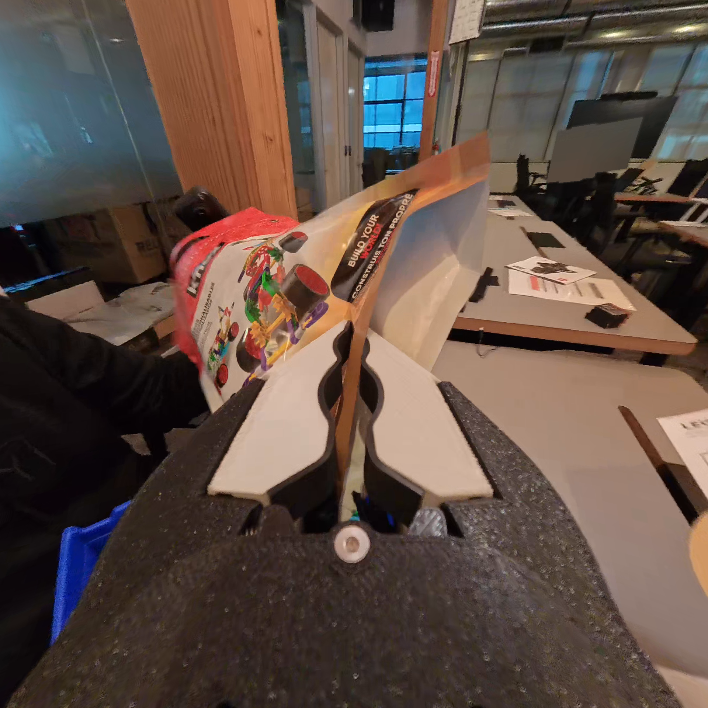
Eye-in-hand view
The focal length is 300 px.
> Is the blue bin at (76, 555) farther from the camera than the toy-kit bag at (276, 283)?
yes
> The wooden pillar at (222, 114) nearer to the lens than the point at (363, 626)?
no
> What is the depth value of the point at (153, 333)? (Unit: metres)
approximately 2.032 m
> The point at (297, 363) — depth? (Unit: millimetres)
approximately 103 mm
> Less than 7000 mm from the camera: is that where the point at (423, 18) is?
yes
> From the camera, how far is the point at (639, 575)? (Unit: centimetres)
approximately 33.3 cm
